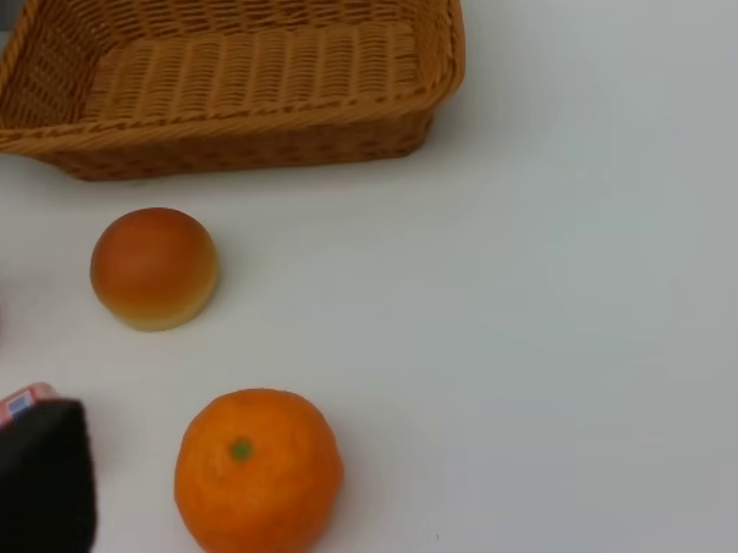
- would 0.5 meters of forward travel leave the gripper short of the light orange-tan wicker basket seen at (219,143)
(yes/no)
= no
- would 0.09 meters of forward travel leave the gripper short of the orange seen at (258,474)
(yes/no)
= yes
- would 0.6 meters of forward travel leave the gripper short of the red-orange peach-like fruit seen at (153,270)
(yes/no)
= no
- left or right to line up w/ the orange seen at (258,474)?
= left
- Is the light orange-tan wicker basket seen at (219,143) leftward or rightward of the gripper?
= left
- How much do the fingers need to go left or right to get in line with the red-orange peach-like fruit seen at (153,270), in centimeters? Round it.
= left: 13
